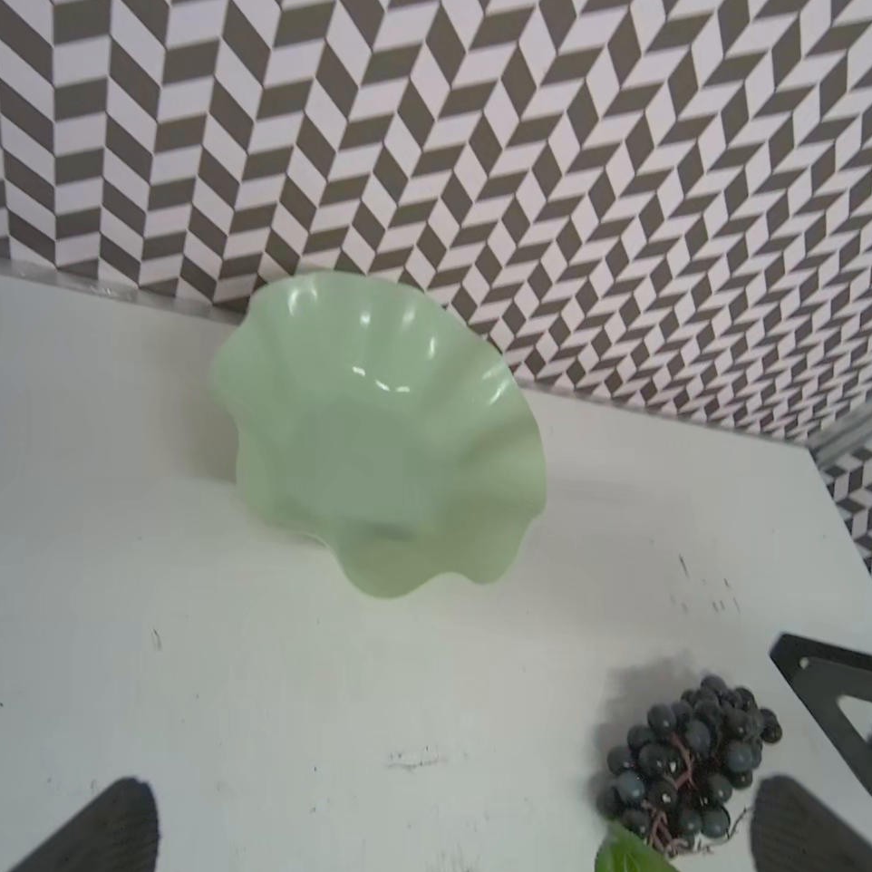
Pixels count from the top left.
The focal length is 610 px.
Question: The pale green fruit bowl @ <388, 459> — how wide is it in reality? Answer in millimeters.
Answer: 246 millimeters.

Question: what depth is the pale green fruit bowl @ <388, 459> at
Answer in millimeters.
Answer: 443 millimeters.

